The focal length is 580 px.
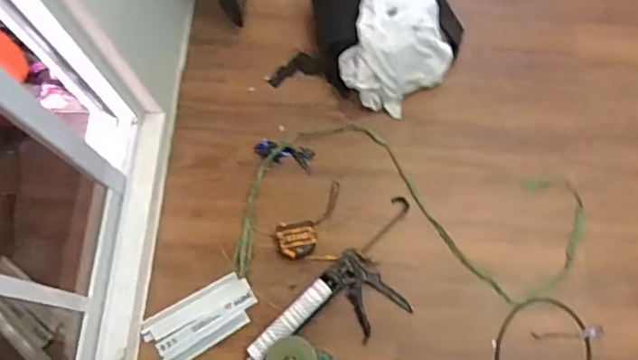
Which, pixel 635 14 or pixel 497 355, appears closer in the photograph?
pixel 497 355

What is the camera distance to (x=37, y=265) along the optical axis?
1444mm

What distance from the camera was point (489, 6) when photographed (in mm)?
1514

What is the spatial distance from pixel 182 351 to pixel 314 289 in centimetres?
32.6

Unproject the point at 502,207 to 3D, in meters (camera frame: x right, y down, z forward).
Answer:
(0.448, 0.067, 1.411)

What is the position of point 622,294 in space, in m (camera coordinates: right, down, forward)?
(0.689, 0.260, 1.314)

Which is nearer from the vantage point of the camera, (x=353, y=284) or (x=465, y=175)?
(x=353, y=284)

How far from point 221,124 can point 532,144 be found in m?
0.76

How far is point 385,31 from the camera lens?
4.225ft

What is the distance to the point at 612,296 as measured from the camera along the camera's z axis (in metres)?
1.31

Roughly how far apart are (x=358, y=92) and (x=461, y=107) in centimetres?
25.6

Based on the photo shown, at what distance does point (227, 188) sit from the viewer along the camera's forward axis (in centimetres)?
140.2

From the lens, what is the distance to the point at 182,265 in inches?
53.23

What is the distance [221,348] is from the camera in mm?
1285

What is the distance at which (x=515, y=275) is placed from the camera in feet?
4.29

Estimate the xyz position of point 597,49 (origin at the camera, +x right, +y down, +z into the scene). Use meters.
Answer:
(0.664, -0.311, 1.378)

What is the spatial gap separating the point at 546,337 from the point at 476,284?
18.1 cm

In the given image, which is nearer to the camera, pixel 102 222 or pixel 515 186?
pixel 102 222

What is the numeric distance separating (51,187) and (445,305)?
103.8 cm

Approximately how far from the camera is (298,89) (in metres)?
1.48

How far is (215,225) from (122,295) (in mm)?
259
